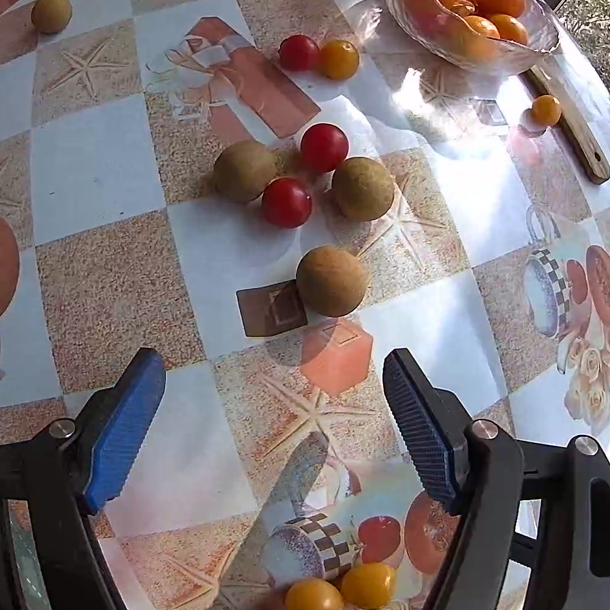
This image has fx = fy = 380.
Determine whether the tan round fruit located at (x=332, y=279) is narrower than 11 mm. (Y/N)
N
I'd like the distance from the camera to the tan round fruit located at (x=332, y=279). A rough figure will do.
13 cm
